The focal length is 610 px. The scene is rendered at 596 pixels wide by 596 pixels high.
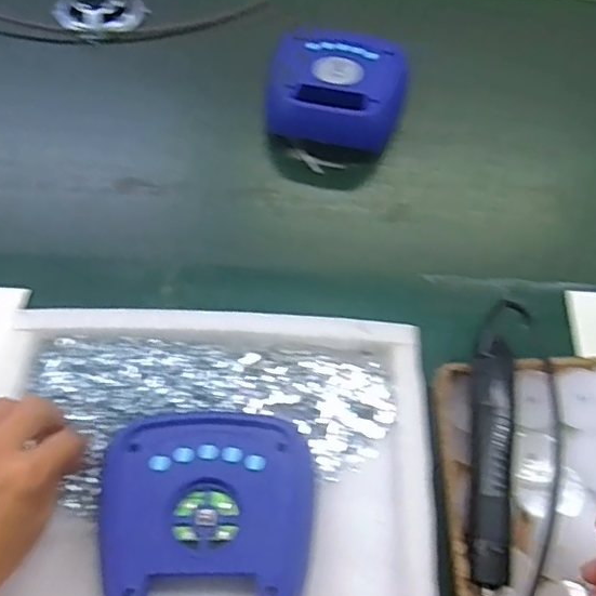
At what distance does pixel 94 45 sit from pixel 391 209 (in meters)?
0.45

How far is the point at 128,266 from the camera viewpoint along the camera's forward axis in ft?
2.03

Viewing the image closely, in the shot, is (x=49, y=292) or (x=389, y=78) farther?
(x=389, y=78)

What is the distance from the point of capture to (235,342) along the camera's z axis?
0.54 meters

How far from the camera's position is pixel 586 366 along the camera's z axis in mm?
532

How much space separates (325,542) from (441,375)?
0.557ft

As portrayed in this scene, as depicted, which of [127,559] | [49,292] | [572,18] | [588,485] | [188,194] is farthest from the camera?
[572,18]

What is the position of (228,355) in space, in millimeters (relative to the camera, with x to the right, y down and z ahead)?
(-62, 51, 542)

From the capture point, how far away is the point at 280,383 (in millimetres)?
524

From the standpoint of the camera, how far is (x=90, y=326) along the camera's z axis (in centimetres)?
54.4

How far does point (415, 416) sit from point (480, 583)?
5.10 inches

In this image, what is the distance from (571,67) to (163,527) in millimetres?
788

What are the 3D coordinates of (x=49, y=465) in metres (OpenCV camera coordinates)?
(-0.168, 0.113, 0.411)

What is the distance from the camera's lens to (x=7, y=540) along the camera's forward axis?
1.307ft

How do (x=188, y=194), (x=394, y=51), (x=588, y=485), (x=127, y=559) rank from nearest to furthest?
(x=127, y=559) → (x=588, y=485) → (x=188, y=194) → (x=394, y=51)

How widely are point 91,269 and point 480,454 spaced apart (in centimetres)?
40.5

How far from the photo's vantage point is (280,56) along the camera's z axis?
700 mm

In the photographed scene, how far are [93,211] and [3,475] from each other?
0.34 meters

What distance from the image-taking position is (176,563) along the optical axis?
1.419 feet

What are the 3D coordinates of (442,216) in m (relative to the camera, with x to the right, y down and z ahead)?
(0.156, -0.087, 0.655)

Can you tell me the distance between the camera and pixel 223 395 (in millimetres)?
521

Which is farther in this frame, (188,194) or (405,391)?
(188,194)
